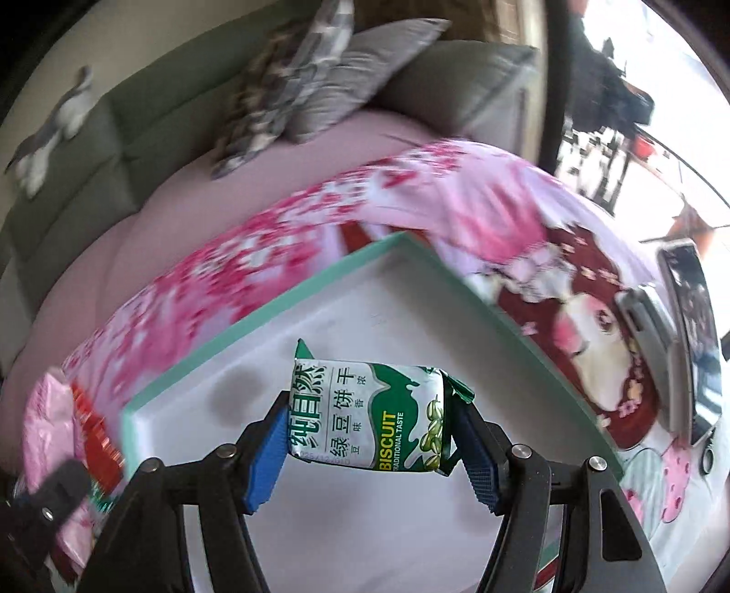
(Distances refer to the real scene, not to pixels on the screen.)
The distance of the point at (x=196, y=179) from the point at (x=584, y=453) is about 68 centimeters.
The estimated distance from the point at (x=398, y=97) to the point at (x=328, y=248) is 41 centimeters.
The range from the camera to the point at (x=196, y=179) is 43 centimeters.
